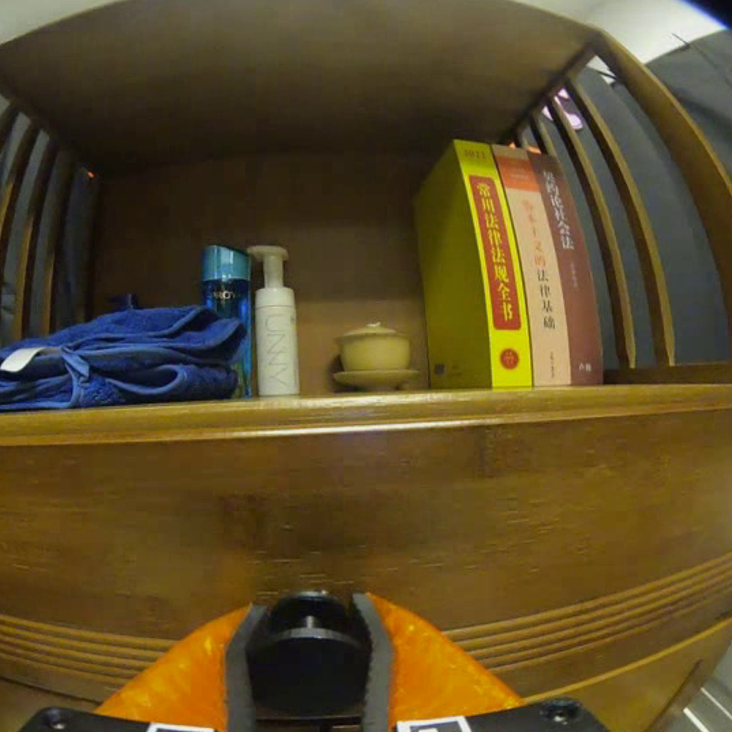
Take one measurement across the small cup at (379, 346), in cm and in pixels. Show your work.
Actual size ≈ 7.2 cm
Edge pixels: (340, 349), (410, 345)
Size in pixels = √((410 - 340)² + (349 - 345)²) = 70 px
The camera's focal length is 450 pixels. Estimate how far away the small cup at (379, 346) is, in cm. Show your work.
Depth = focal length × actual size / size in pixels = 450 × 7.2 / 70 = 46.3 cm
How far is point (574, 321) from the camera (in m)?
0.344
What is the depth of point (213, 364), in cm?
32.2
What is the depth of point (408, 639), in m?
0.113
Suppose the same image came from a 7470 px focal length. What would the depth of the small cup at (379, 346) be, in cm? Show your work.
Depth = focal length × actual size / size in pixels = 7470 × 7.2 / 70 = 768.3 cm
